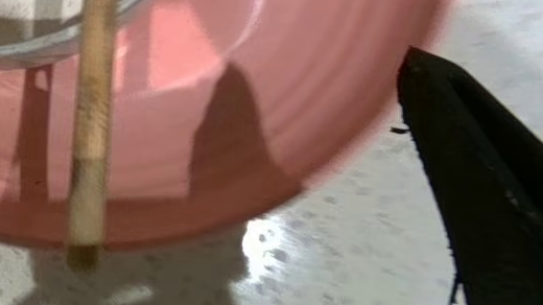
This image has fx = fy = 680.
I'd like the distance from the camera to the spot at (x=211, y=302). Depth: 201mm.
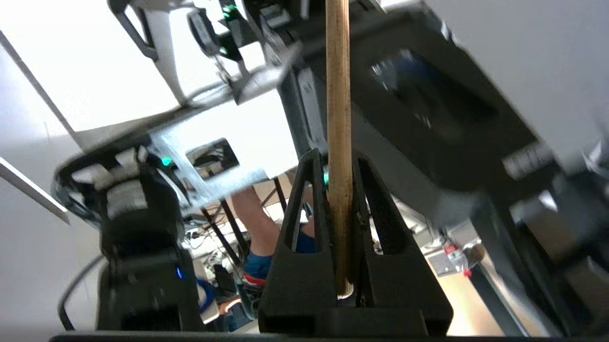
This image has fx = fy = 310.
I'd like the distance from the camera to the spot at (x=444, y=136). Depth: 260mm.
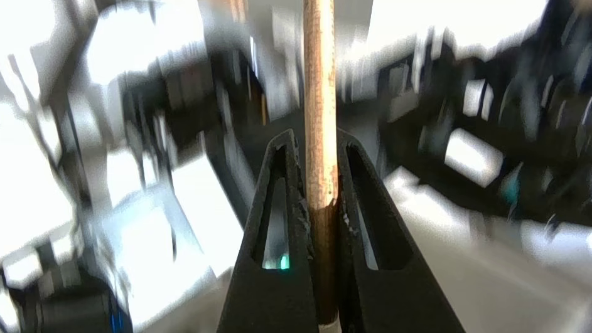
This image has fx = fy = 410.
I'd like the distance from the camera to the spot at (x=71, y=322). Depth: 337mm.
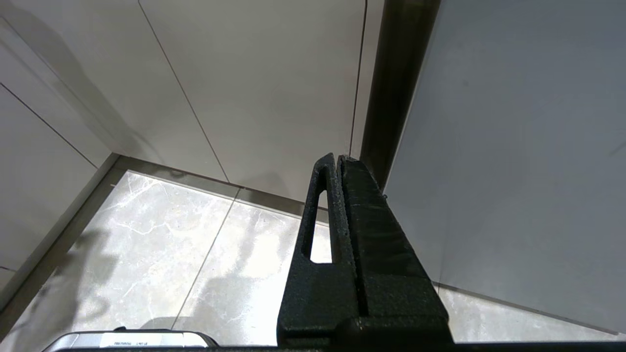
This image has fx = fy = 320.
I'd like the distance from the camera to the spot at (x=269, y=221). Depth: 916mm.
